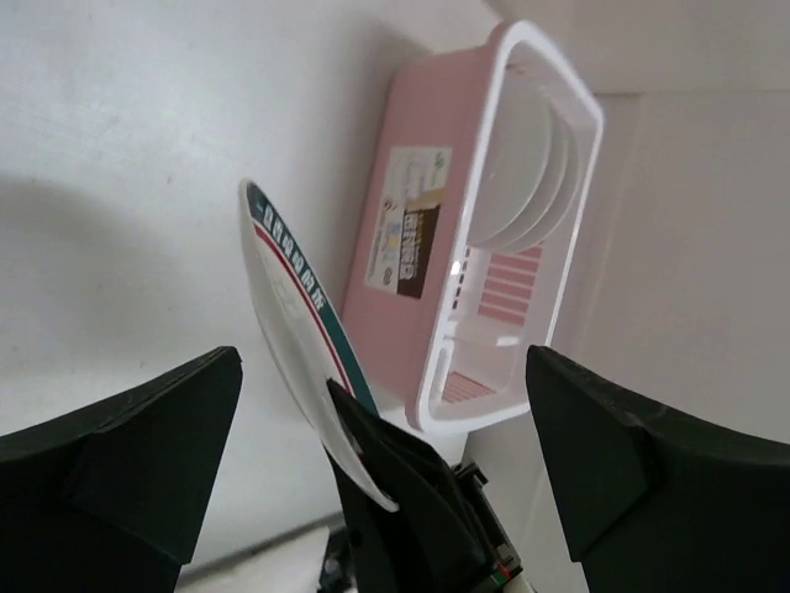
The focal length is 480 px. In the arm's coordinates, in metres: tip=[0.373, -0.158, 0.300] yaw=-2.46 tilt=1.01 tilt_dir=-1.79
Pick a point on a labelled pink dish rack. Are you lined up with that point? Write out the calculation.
Labelled pink dish rack: pixel (446, 314)
Going straight down, the gripper lands at: (56, 239)
Offset right in the picture ≈ 0.254 m
Offset up in the picture ≈ -0.095 m
Picture right, in the arm's axes = (cos(yaw), sin(yaw)) = (cos(-2.46), sin(-2.46)) = (-0.777, -0.630)
Picture up, in the arm's axes = (-sin(yaw), cos(yaw)) = (0.630, -0.777)
Move = offset right × picture right + offset up × picture up = 0.254 × (-0.777, -0.630) + (-0.095) × (0.630, -0.777) = (-0.257, -0.086) m
New position = tip + move = (0.373, -0.158) + (-0.257, -0.086) = (0.116, -0.244) m
Length of the move = √((-0.257)² + (-0.086)²) = 0.271 m
Lined up (within 0.02 m)? 0.271 ≥ 0.02, so no
